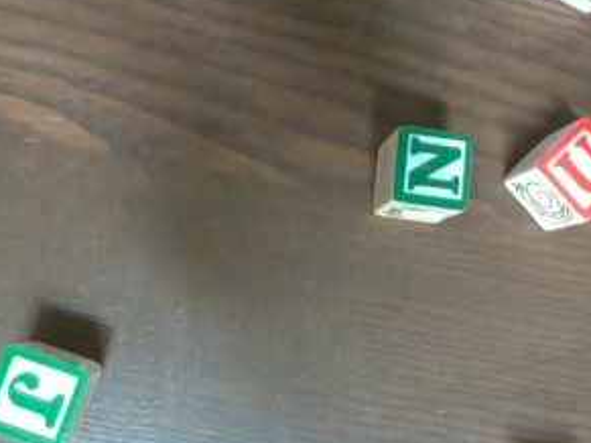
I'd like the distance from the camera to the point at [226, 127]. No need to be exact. 27 cm
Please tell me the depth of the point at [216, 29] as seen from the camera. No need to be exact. 28 cm
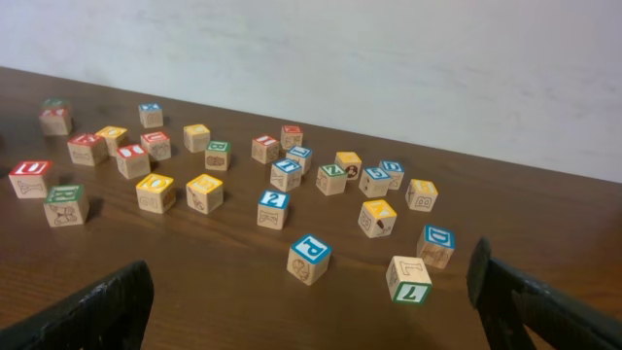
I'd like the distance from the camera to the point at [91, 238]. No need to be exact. 31 cm
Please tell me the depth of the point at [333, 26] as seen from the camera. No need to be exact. 54 cm
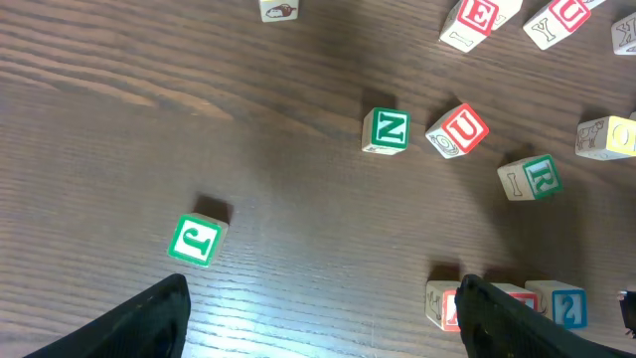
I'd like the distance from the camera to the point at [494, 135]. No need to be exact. 29 cm
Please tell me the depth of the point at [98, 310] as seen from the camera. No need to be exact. 24 cm
